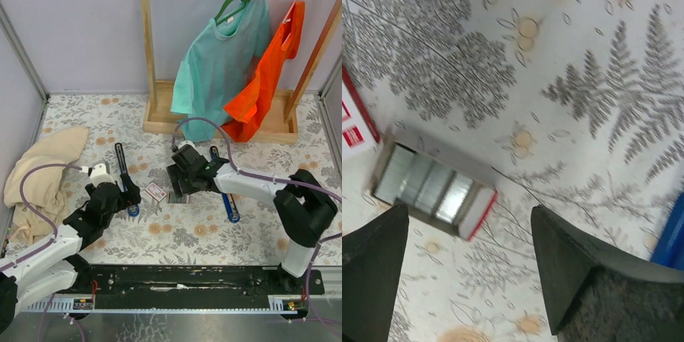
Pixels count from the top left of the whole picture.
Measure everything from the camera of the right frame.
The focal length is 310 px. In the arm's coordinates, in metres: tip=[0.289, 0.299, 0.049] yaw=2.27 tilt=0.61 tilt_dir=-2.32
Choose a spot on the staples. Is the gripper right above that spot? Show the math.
Staples: at (425, 186)
Where the gripper would land: (476, 187)
Offset right in the image ≈ -0.030 m
Offset up in the image ≈ 0.000 m
Image right, in the arm's axes = (cos(yaw), sin(yaw)) = (cos(2.27), sin(2.27)) = (-0.644, 0.765)
Image up, in the arm's axes = (-sin(yaw), cos(yaw)) = (-0.765, -0.644)
Move = offset right × image right + offset up × image up = -0.030 × (-0.644, 0.765) + 0.000 × (-0.765, -0.644) = (0.019, -0.023) m
Target = tip + move = (0.289, 0.299) + (0.019, -0.023) = (0.308, 0.276) m
Distance to move = √(0.019² + (-0.023)²) = 0.030 m
Lined up (within 0.02 m)? 0.030 ≥ 0.02, so no
